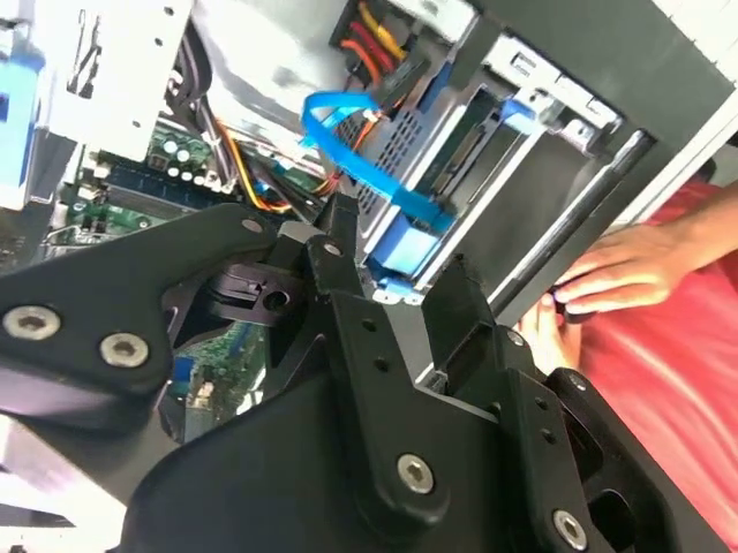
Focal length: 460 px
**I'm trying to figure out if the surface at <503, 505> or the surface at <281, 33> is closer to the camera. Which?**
the surface at <503, 505>

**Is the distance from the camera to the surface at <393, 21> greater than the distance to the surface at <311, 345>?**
yes

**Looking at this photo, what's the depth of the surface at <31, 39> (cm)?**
approx. 13.9 cm

